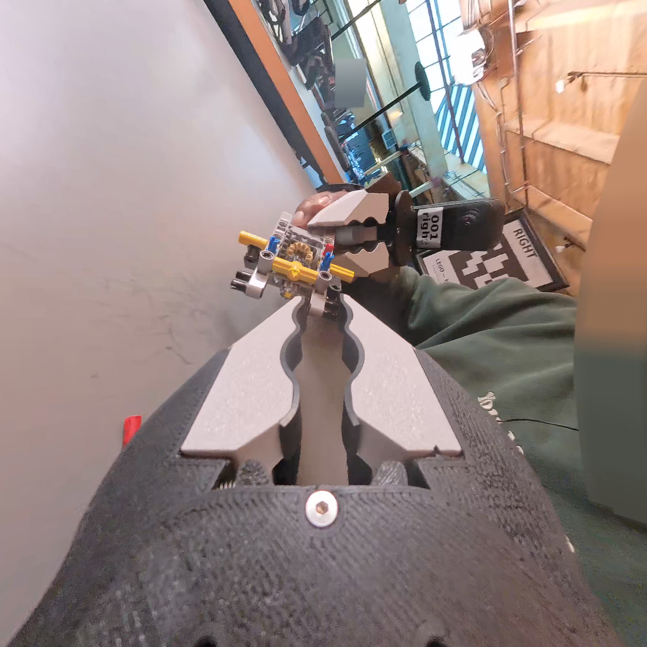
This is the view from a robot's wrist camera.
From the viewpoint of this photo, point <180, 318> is 14.0 centimeters away.
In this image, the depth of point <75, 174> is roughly 12.1 centimeters.
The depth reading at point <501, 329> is 33.1 centimeters.
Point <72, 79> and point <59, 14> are 5.0 centimeters apart.
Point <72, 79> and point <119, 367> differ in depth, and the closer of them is point <119, 367>.
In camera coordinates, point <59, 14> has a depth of 15.2 centimeters.
